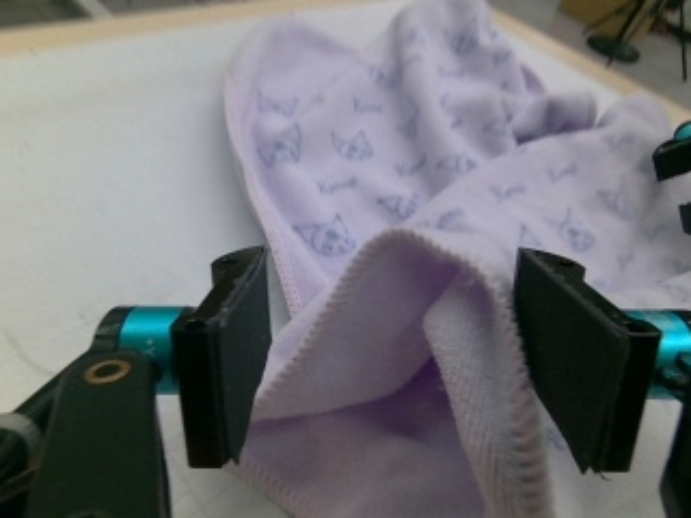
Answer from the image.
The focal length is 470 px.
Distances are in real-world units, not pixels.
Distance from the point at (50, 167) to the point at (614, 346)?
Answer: Approx. 25 centimetres
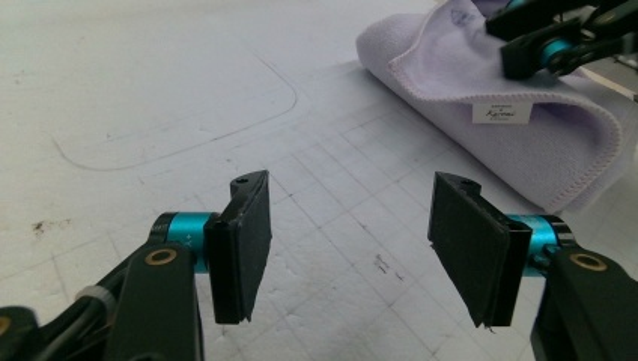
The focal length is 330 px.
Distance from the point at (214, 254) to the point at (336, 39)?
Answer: Approx. 28 centimetres
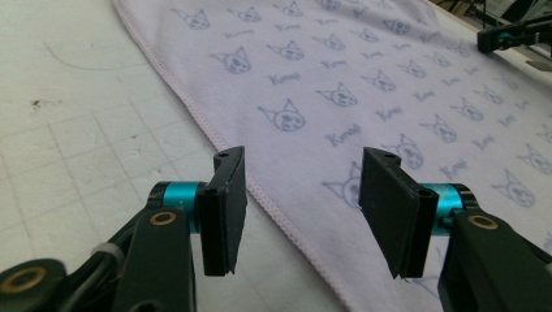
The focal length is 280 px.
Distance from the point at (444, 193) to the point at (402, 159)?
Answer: Approx. 11 centimetres
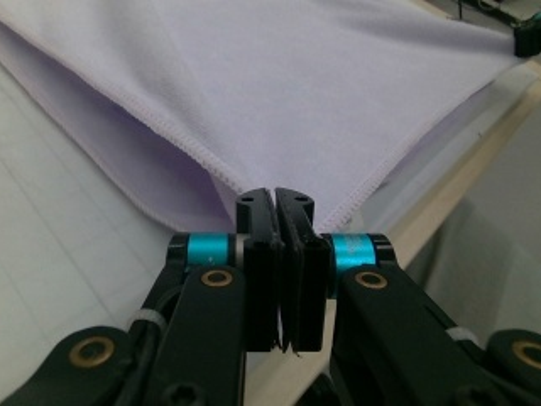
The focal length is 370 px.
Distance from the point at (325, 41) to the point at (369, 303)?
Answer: Approx. 27 centimetres
